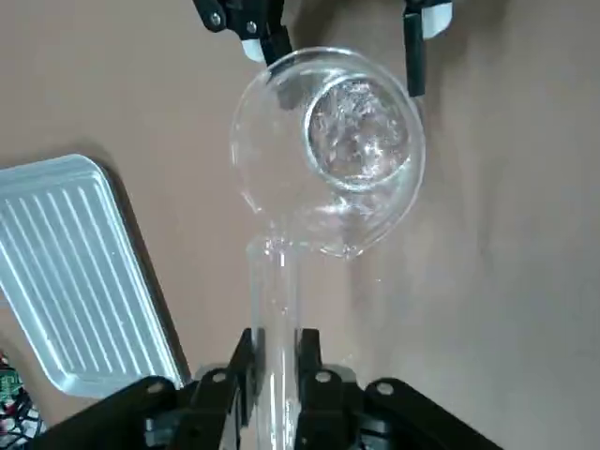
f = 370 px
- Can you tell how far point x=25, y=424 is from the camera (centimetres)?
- 50.0 centimeters
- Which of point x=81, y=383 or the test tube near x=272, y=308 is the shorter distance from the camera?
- the test tube near x=272, y=308
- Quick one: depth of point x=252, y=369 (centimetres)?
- 12.7 centimeters
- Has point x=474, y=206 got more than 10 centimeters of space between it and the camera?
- yes
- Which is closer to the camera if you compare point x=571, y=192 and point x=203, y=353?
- point x=571, y=192
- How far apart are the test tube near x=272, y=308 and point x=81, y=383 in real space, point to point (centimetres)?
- 38.9 centimeters
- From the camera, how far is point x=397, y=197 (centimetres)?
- 20.5 centimeters
